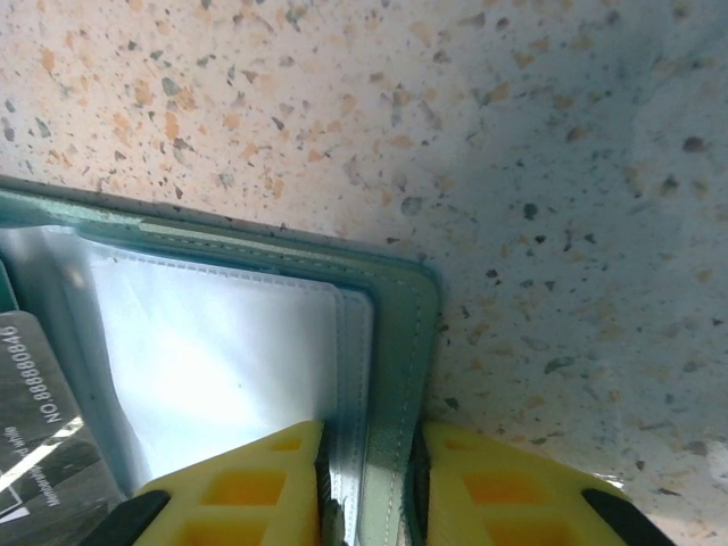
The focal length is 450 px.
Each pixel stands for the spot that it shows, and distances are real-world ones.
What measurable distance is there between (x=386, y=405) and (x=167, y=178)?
60 millimetres

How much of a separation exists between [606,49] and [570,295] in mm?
35

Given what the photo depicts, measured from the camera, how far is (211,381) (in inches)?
3.69

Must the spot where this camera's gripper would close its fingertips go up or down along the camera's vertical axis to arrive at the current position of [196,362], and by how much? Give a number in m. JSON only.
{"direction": "up", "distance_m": 0.017}

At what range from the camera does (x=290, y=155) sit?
0.074 metres

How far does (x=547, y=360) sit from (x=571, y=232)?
0.076ft

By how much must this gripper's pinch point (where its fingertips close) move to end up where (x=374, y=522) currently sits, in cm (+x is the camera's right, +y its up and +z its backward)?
(0.1, -2.1, -0.8)

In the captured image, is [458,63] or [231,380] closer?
[458,63]

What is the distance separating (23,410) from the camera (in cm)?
9.7

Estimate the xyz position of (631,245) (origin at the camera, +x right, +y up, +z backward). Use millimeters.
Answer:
(38, 5, -64)

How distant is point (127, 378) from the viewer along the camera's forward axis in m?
0.101

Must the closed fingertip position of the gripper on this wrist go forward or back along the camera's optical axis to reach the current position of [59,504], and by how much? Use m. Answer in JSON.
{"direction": "forward", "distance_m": 0.019}

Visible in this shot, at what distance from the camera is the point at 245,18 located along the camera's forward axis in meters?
0.066

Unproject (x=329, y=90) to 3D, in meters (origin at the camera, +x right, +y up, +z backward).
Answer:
(-0.005, 0.028, -0.067)

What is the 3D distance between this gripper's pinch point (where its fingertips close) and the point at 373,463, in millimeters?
5

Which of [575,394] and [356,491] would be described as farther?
[356,491]

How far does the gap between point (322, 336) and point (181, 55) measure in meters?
0.053

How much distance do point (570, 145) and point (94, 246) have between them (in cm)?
8.8

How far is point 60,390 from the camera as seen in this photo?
101mm

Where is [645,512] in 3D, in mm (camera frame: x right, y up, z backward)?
(53, -45, -84)

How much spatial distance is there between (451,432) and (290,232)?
4.7cm

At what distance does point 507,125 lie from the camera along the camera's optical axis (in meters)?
0.062

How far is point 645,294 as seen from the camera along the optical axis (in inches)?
2.60

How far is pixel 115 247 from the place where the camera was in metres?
0.088
